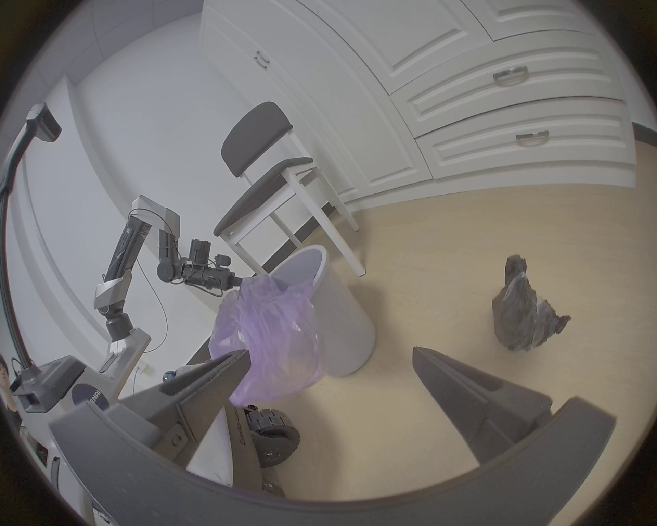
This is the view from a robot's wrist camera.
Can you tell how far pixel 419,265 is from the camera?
0.475 meters

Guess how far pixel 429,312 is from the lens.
0.355 meters

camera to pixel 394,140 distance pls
0.605 meters

